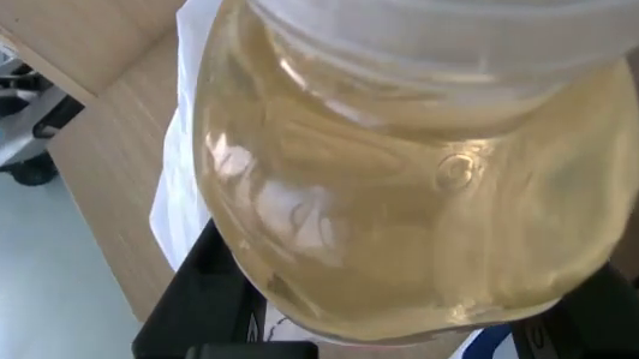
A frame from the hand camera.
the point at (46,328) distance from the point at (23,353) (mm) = 89
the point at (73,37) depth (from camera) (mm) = 526
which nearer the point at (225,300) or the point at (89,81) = point at (225,300)
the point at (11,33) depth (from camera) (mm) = 489
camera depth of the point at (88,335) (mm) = 1217
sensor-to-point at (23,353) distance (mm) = 1258
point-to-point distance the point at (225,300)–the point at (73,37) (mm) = 578
